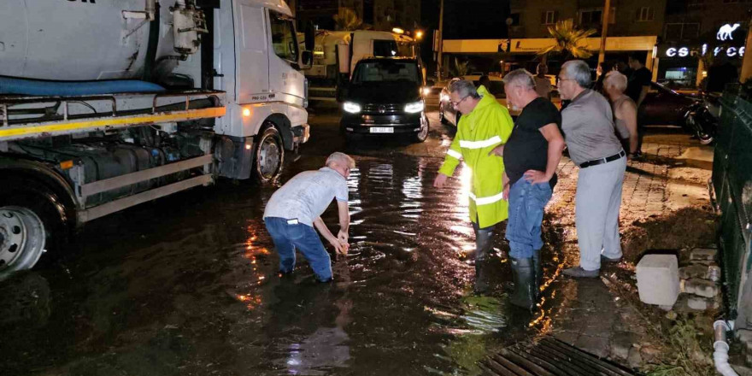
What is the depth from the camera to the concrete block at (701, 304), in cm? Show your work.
Edges: (686, 303), (719, 305)
Real size across the line of sight ≈ 26.5 cm
Size in the image = √((719 − 686)² + (305 − 303)²) = 33 px
Focal length ≈ 560 px
Depth = focal length × real size ÷ size in the image = 560 × 26.5 ÷ 33 = 449.7 cm
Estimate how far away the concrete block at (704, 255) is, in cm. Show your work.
Edges: (689, 254), (716, 254)
Real size across the line of sight ≈ 25.6 cm
Size in the image = 716 − 689 = 27 px
Depth = focal length × real size ÷ size in the image = 560 × 25.6 ÷ 27 = 531.0 cm
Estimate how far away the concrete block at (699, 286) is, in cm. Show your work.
Edges: (680, 283), (719, 290)
Real size across the line of sight ≈ 31.8 cm
Size in the image = √((719 − 680)² + (290 − 283)²) = 40 px
Depth = focal length × real size ÷ size in the image = 560 × 31.8 ÷ 40 = 445.2 cm
